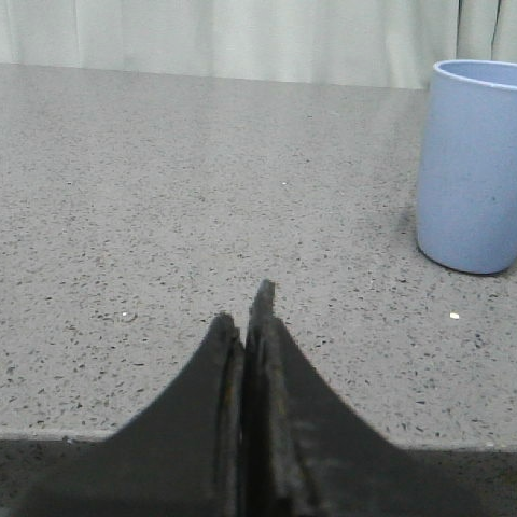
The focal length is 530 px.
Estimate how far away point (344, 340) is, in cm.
24.0
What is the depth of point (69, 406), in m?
0.196
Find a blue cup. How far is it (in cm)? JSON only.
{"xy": [494, 164], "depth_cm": 26.1}
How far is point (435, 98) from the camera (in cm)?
27.5
